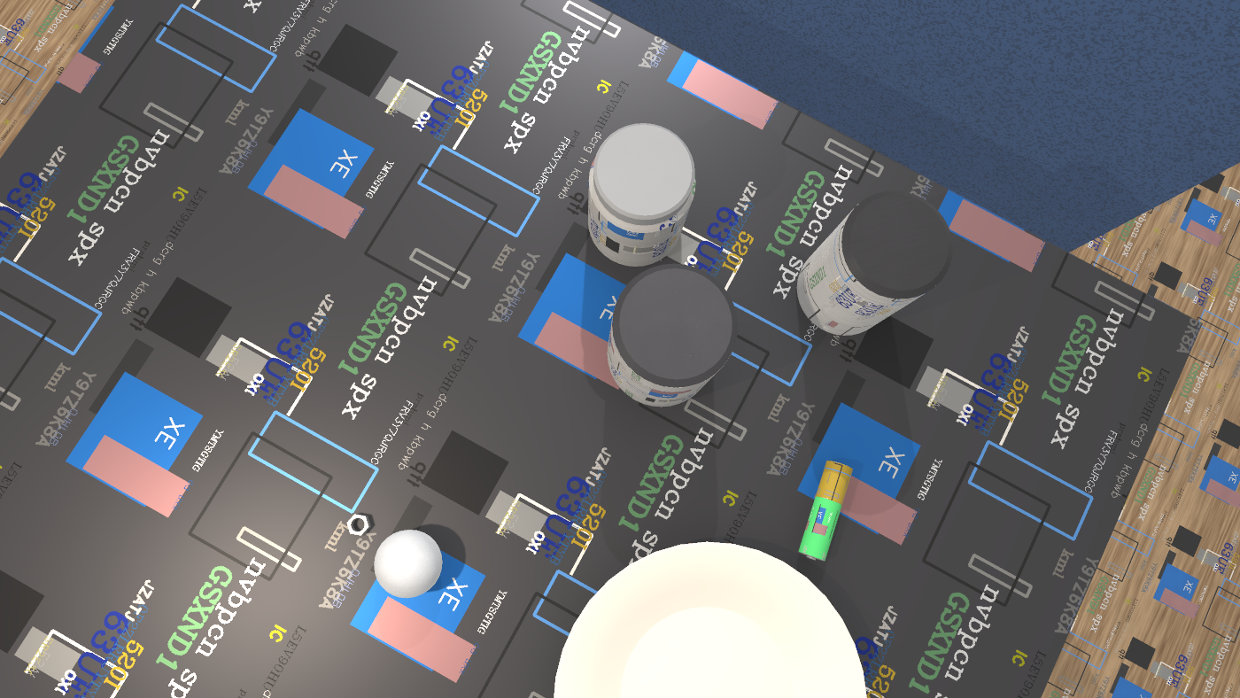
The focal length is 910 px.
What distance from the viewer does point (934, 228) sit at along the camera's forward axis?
53.2 centimetres

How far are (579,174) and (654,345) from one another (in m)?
0.187

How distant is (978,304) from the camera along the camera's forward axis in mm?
652

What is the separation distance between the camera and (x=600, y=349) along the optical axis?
63.5 centimetres

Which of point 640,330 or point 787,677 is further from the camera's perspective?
point 787,677

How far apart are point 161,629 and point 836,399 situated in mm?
476

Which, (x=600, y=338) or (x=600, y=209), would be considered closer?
(x=600, y=209)

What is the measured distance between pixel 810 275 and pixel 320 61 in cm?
38.7

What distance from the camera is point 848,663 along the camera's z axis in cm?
58.5

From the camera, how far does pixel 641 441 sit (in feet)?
2.050

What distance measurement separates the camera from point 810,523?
60.6cm

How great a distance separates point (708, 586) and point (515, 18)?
433mm

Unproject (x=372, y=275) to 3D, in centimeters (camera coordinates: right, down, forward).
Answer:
(-17.4, -5.1, 63.7)

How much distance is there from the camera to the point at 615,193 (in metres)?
0.545

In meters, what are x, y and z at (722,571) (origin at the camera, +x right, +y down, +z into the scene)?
(0.067, 0.147, 0.597)

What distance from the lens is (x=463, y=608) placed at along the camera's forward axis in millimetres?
601

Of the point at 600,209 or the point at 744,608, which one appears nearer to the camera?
the point at 600,209

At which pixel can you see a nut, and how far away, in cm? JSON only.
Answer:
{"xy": [352, 522], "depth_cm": 60.2}
